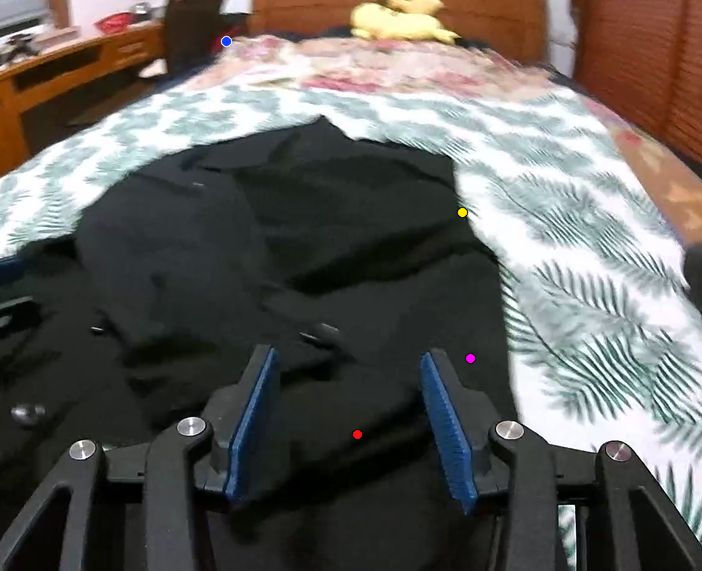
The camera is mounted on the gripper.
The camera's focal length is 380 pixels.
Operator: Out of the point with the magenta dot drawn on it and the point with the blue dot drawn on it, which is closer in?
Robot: the point with the magenta dot drawn on it
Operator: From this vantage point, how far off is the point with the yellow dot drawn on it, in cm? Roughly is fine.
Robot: 32 cm
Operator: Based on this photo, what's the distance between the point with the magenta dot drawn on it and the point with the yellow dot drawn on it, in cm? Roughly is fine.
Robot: 15 cm
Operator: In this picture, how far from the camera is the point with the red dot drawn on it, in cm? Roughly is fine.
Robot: 15 cm
